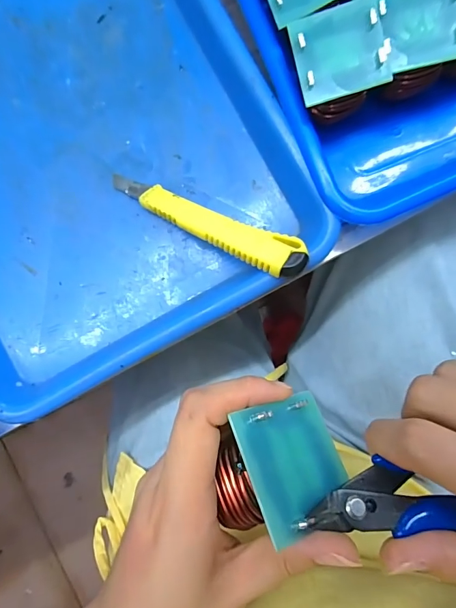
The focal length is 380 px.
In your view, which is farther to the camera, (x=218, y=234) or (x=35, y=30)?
(x=35, y=30)

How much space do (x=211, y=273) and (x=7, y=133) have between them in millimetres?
173

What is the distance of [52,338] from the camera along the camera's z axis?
0.836 ft

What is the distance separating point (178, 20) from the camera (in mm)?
263

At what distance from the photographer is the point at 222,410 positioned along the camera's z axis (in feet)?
0.445

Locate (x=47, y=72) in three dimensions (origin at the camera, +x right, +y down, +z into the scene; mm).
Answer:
(-124, -159, 267)

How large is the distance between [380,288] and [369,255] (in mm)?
30

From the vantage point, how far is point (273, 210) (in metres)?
0.255

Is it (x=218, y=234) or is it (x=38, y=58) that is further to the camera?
(x=38, y=58)

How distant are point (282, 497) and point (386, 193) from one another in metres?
0.200

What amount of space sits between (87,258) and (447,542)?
24.1cm

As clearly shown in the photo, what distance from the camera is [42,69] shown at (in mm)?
268

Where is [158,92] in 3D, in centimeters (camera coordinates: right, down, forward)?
(-4.8, -14.3, 26.4)

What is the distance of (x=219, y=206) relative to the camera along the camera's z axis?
25.7cm

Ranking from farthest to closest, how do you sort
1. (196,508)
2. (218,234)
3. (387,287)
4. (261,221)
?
(387,287), (261,221), (218,234), (196,508)

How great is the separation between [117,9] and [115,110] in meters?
0.069

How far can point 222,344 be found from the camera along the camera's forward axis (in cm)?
38.9

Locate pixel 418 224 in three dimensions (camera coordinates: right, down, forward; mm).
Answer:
(149, -62, 302)

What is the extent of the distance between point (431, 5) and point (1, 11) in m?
0.276

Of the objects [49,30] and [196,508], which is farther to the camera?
[49,30]

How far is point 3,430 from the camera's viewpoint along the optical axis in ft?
0.850

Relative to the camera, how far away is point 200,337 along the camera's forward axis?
381mm

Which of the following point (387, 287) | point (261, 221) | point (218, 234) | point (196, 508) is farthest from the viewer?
point (387, 287)
